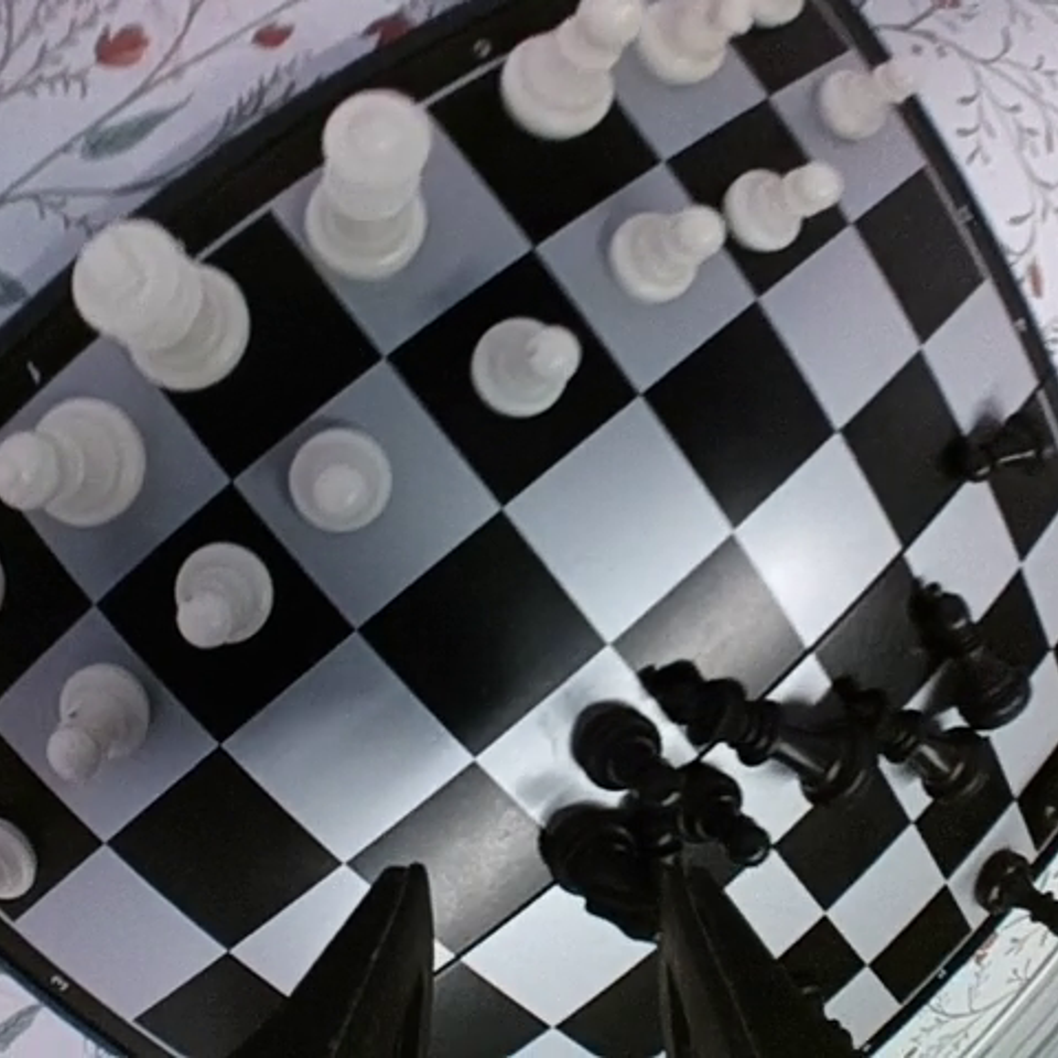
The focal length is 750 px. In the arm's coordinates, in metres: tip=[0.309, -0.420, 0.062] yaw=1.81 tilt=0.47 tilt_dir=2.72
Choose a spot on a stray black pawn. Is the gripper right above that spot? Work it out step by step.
Stray black pawn: pixel (1003, 882)
Going straight down, the gripper lands at: (486, 791)
Error right in the picture ≈ 0.147 m
Error up in the picture ≈ -0.060 m
Picture right, in the arm's axes = (cos(yaw), sin(yaw)) = (cos(1.81), sin(1.81)) = (-0.237, 0.972)
Picture up, in the arm's axes = (-sin(yaw), cos(yaw)) = (-0.972, -0.237)
Move = error right × picture right + error up × picture up = 0.147 × (-0.237, 0.972) + (-0.060) × (-0.972, -0.237) = (0.023, 0.157) m
Target = tip + move = (0.309, -0.420) + (0.023, 0.157) = (0.332, -0.263) m
Length of the move = √(0.023² + 0.157²) = 0.159 m
Lined up (within 0.02 m)? 0.159 ≥ 0.02, so no
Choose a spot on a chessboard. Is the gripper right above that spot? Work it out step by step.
Chessboard: pixel (735, 501)
Going straight down, the gripper lands at: (486, 791)
Error right in the picture ≈ 0.047 m
Error up in the picture ≈ 0.051 m
Picture right, in the arm's axes = (cos(yaw), sin(yaw)) = (cos(1.81), sin(1.81)) = (-0.237, 0.972)
Picture up, in the arm's axes = (-sin(yaw), cos(yaw)) = (-0.972, -0.237)
Move = error right × picture right + error up × picture up = 0.047 × (-0.237, 0.972) + 0.051 × (-0.972, -0.237) = (-0.061, 0.034) m
Target = tip + move = (0.309, -0.420) + (-0.061, 0.034) = (0.248, -0.386) m
Length of the move = √((-0.061)² + 0.034²) = 0.070 m
Lined up (within 0.02 m)? 0.070 ≥ 0.02, so no
